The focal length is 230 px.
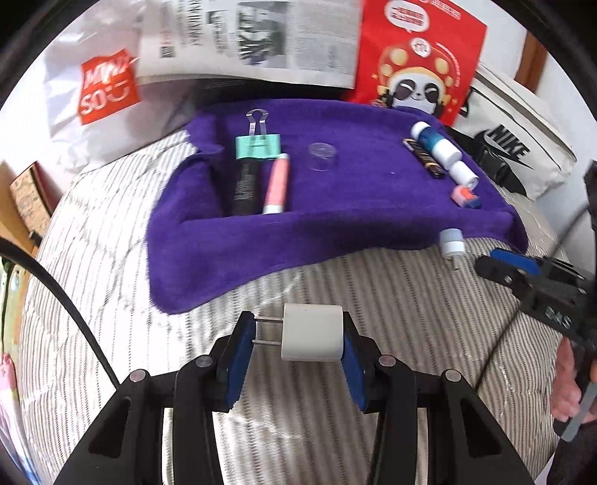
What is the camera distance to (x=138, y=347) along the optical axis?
11.9 centimetres

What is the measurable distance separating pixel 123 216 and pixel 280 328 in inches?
7.28

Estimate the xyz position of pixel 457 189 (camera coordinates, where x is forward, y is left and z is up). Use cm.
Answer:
(19.9, -18.0, 7.7)

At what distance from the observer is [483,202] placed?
204mm

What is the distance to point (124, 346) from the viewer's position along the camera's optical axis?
11.8 cm

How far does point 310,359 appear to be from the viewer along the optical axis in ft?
0.320

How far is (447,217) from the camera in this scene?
15.0 centimetres

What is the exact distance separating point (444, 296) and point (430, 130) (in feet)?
0.770

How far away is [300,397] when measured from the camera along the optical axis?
11.4cm

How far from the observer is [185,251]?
0.123 meters

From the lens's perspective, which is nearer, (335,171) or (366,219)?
(366,219)

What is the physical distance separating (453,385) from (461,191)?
22.3cm

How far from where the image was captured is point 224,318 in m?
0.136

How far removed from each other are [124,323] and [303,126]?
279mm

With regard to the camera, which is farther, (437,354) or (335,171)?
(335,171)

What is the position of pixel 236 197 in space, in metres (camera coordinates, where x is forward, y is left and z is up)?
(0.169, 0.045, 0.048)

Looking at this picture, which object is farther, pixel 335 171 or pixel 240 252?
pixel 335 171

